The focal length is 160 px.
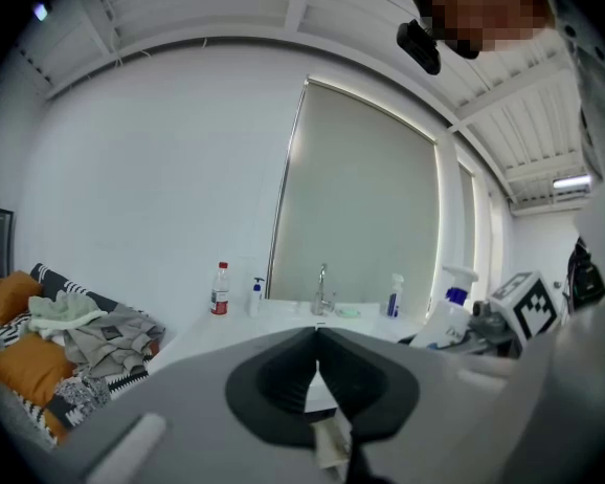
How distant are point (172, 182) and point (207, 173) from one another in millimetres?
194

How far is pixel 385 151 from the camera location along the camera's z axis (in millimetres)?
1151

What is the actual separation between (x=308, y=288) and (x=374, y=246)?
1.833 ft

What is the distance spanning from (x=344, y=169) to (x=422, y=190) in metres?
0.85

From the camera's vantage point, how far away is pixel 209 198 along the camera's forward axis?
0.69 metres

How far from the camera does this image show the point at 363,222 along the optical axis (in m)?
1.06

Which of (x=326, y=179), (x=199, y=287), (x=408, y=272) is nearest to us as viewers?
(x=199, y=287)

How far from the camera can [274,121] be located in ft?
2.59

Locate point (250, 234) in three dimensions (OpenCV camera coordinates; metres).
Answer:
(-0.244, -0.038, 0.728)

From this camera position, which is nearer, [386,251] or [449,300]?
[449,300]

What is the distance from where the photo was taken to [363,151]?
109.6 centimetres

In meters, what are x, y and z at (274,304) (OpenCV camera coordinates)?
(-0.134, 0.296, 0.715)

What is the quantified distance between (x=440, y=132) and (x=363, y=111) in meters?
1.03

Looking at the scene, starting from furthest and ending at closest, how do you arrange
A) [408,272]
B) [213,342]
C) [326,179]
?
[408,272] → [326,179] → [213,342]

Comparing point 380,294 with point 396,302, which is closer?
point 396,302

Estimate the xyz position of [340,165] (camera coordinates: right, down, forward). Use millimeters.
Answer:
(265, -549, 1043)

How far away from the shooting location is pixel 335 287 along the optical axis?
1.00 m

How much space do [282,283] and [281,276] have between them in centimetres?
4.5

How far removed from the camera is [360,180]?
1070 millimetres

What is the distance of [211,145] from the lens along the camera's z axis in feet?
2.31

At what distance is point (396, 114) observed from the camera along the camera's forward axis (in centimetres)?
121.1

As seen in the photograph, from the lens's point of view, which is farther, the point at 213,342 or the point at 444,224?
the point at 444,224

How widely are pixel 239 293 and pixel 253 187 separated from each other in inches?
20.37
